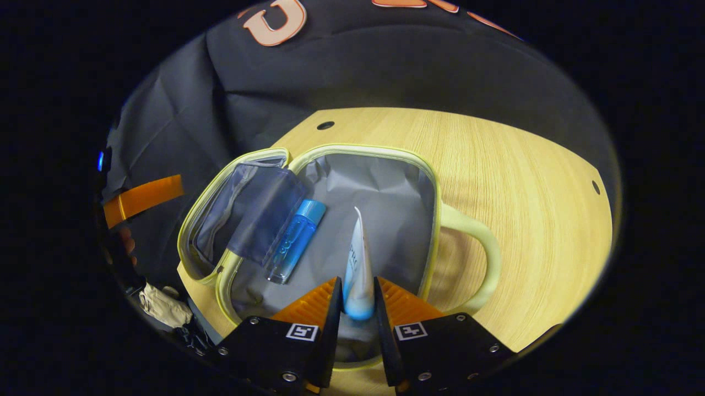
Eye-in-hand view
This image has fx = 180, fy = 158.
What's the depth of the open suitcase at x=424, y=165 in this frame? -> 8.0 in
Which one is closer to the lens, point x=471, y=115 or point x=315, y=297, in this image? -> point x=315, y=297
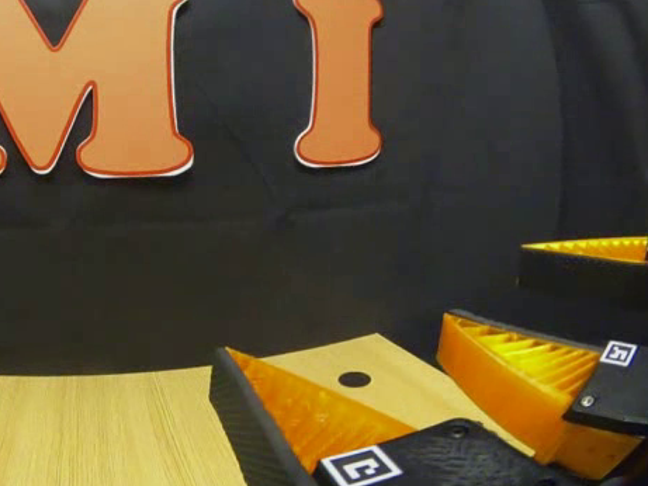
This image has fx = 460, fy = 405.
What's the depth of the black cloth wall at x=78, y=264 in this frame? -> 22.6 in
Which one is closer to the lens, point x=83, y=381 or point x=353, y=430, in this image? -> point x=353, y=430
